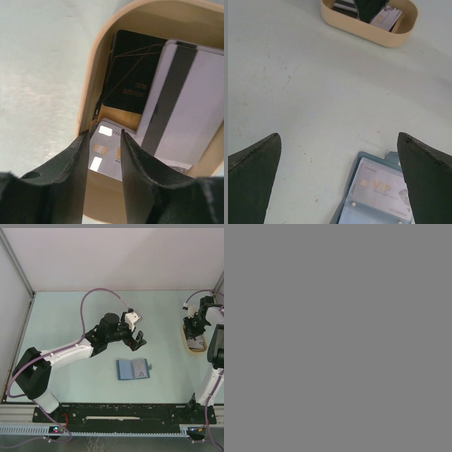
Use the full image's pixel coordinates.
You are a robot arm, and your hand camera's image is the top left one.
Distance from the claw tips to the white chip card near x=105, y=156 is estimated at 32 mm.
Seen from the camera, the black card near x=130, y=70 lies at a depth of 143 mm.
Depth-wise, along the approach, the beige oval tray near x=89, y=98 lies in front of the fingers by 15 mm.
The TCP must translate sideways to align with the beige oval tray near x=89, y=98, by 10 mm left.
